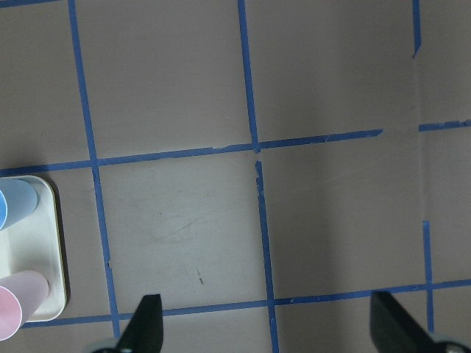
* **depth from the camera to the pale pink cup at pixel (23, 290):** 0.46 m
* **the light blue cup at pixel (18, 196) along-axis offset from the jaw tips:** 0.29 m
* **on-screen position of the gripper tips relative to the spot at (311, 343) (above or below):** above
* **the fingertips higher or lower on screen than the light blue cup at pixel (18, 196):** lower
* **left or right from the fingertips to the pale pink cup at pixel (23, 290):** left
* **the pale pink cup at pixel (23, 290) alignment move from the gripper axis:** left 0.30 m / down 0.13 m
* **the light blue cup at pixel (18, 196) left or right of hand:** left
